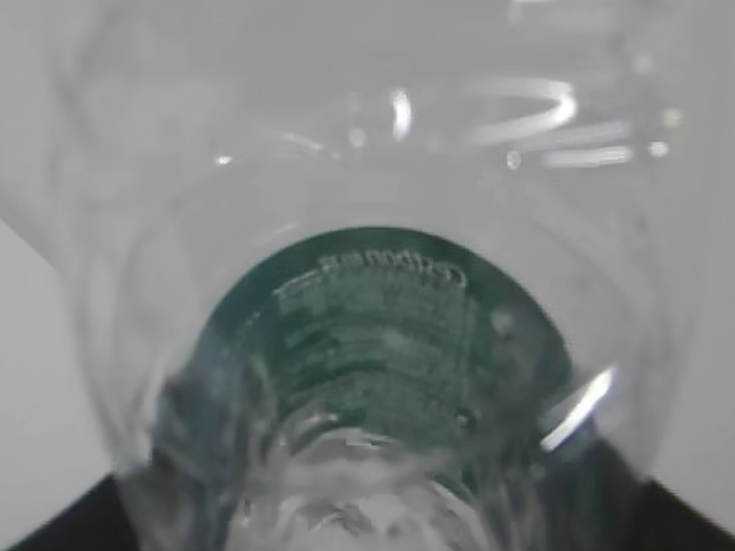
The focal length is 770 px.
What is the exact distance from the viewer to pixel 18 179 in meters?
0.50

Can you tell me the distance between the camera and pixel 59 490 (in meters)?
0.36

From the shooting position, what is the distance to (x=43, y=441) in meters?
0.38

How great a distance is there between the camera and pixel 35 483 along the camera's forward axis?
1.177 ft

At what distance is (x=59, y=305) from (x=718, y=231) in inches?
15.01

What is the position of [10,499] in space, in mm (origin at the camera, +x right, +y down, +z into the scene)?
(-154, 96, 344)

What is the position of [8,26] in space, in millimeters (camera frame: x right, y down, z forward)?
(-218, -152, 472)

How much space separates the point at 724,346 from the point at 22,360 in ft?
1.27

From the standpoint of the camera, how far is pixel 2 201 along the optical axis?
49.5 cm

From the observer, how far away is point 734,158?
1.399 feet

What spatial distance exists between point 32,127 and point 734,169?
420 mm

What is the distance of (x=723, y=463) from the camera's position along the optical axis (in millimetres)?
472

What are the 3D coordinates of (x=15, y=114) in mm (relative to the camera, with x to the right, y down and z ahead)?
(-221, -102, 489)

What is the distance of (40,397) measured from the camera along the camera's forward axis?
1.310 ft

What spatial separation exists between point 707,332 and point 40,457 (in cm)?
36.2

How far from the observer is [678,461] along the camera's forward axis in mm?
477
